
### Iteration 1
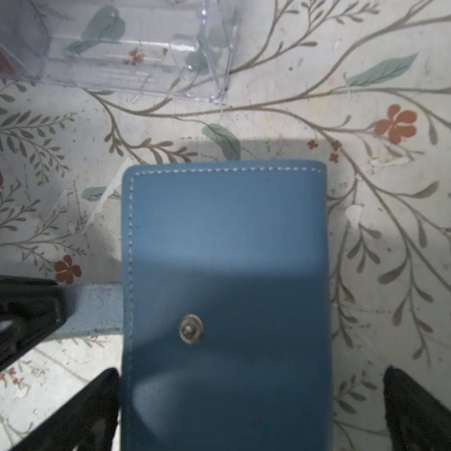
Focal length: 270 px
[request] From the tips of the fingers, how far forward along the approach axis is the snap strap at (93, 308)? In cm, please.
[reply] Only counting the approach direction, the snap strap at (93, 308) is forward of the fingertip plane by 2.5cm.
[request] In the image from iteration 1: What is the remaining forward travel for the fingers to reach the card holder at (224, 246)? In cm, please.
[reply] The along-axis distance from the fingertips to the card holder at (224, 246) works out to 1.6cm.
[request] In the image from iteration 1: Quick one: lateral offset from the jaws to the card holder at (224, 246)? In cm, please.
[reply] The left/right gap between the gripper fingers and the card holder at (224, 246) measures 0.9cm to the left.

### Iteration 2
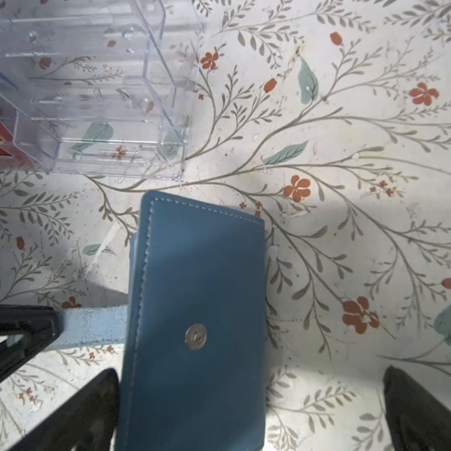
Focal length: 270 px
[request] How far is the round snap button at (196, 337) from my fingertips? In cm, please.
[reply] The gap from the gripper tips to the round snap button at (196, 337) is around 2.9cm.
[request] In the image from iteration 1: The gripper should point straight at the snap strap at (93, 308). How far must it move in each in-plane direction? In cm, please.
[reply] The lateral and vertical move bringing the gripper in line with the snap strap at (93, 308) is 6.5cm to the left and 1.1cm up.
